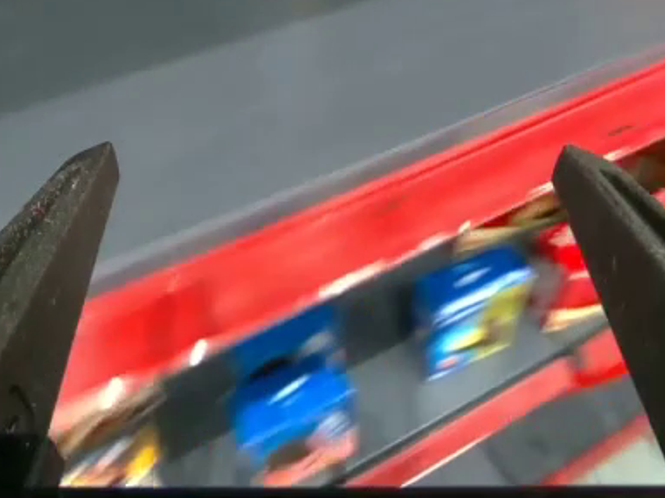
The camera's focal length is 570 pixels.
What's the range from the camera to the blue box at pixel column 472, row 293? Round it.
Approximately 50cm.

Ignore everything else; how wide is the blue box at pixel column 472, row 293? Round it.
Approximately 11cm.

